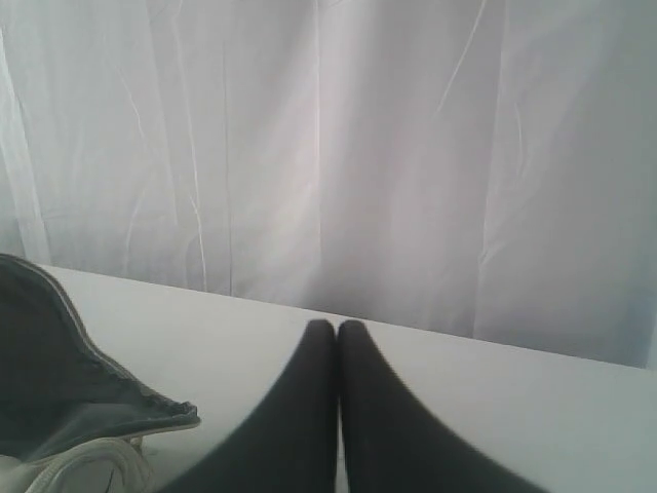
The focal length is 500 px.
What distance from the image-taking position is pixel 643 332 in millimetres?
699

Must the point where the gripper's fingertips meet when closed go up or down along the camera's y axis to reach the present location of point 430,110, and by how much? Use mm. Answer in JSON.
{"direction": "up", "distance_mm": 182}

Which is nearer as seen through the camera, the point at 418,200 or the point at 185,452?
the point at 185,452

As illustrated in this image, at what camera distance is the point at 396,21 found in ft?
2.044

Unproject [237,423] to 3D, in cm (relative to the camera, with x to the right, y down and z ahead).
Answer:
(-9.5, 20.9, 53.6)

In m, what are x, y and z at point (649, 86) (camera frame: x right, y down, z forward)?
(0.368, -0.159, 0.584)

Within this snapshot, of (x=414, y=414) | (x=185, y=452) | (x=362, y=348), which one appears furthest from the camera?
(x=185, y=452)

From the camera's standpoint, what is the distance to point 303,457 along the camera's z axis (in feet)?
0.218

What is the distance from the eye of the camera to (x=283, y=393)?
8.5cm

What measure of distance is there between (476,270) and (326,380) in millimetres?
675

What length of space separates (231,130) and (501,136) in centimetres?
37.5

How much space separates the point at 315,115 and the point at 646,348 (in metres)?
0.558

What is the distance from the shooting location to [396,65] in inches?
25.28

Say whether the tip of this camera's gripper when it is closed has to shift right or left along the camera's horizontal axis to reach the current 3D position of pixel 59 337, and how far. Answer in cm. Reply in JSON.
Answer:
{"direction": "left", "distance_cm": 28.3}

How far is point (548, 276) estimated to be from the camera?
70.6cm

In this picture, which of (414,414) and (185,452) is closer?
(414,414)

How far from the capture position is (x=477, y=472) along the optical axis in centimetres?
6.1

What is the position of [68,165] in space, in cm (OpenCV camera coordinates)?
(-42.8, -9.8, 84.3)

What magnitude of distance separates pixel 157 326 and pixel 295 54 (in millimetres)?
414

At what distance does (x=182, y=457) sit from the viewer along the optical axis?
49.2cm

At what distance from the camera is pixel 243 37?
684mm

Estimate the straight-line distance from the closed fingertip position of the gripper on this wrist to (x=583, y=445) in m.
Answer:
0.525

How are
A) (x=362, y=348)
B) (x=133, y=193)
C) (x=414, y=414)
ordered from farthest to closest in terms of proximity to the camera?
(x=133, y=193), (x=362, y=348), (x=414, y=414)

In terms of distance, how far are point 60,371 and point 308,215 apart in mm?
382

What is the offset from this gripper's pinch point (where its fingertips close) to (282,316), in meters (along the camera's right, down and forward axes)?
(-0.067, 0.100, 0.620)

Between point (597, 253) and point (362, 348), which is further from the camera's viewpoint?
point (597, 253)

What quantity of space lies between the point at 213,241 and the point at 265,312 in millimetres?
161
